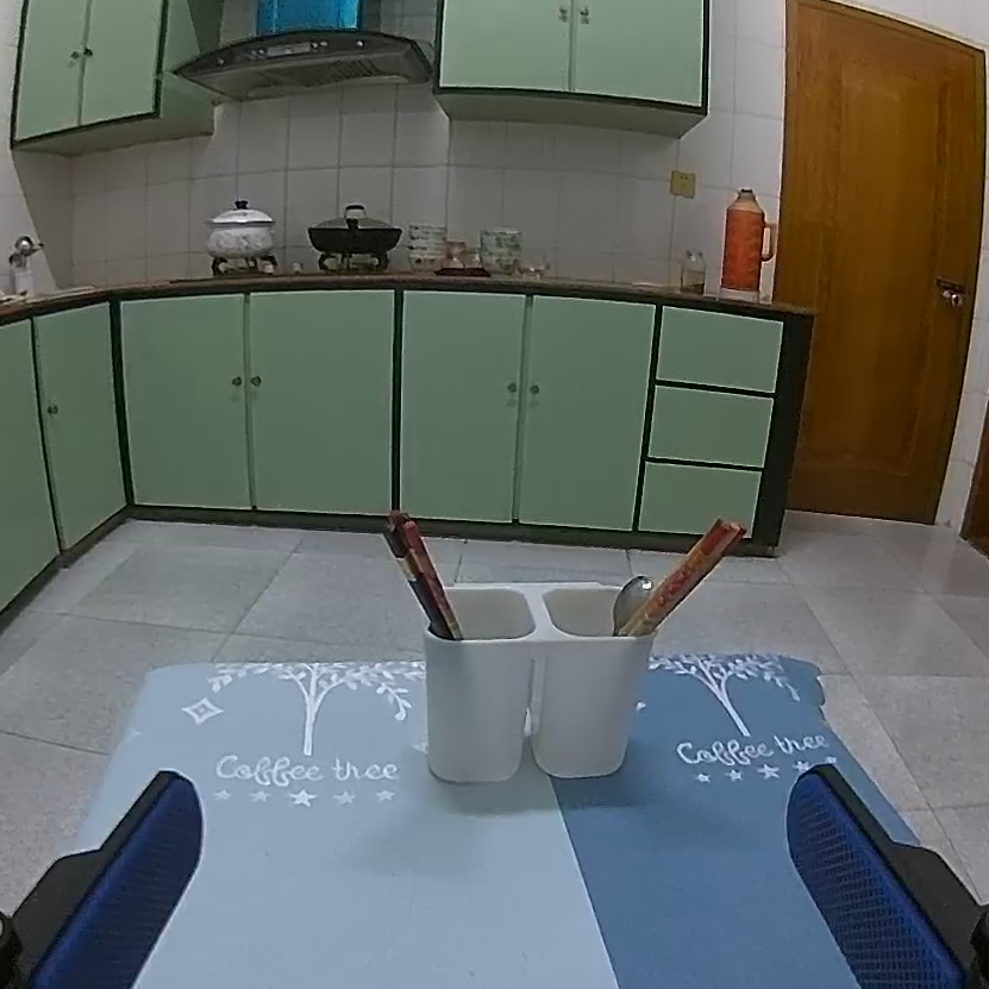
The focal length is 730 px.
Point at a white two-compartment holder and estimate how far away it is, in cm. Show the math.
Location: (543, 653)
Opposite edges: (427, 685), (642, 678)
Apparent size = √((642 − 427)² + (685 − 678)²) = 215 px
Real size ≈ 14.2 cm
Distance = focal length × real size ÷ apparent size = 730 × 14.2 ÷ 215 = 48.2 cm
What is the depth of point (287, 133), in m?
2.232
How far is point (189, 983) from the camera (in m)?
0.321
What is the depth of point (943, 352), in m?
2.409
